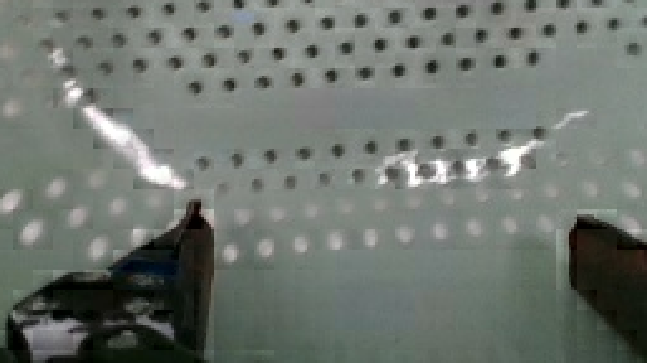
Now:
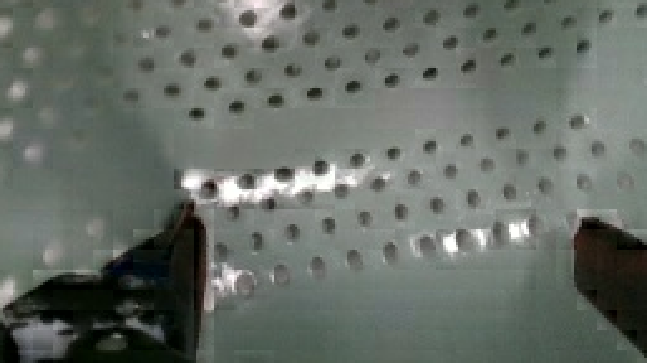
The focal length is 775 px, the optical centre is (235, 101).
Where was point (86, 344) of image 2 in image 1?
on the gripper
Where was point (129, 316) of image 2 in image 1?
on the gripper
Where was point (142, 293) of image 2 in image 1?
on the gripper
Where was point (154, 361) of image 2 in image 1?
on the gripper
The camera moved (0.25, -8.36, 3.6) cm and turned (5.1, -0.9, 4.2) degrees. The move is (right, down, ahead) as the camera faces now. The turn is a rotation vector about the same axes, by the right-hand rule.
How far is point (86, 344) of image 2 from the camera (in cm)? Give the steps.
Match in image 1: it moves with the camera, so can't triangulate
Estimated depth ~ 10.3 cm
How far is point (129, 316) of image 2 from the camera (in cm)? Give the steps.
Match in image 1: it moves with the camera, so can't triangulate
Estimated depth ~ 11.1 cm
